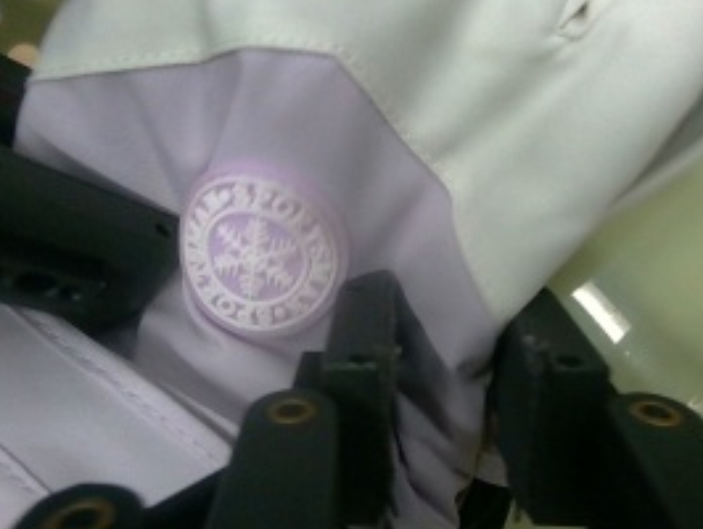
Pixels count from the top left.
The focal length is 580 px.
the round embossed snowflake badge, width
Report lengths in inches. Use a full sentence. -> The round embossed snowflake badge is roughly 1.0 inches across.
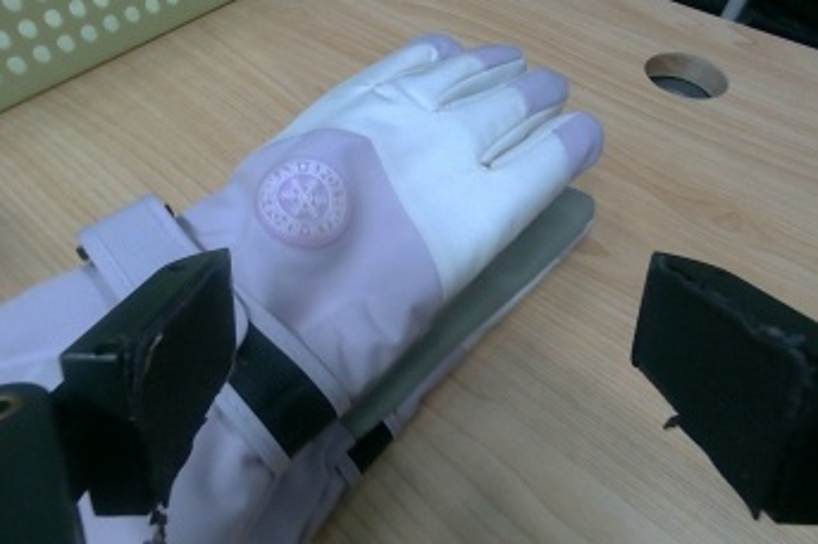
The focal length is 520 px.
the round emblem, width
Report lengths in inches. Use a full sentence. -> The round emblem is roughly 1.0 inches across.
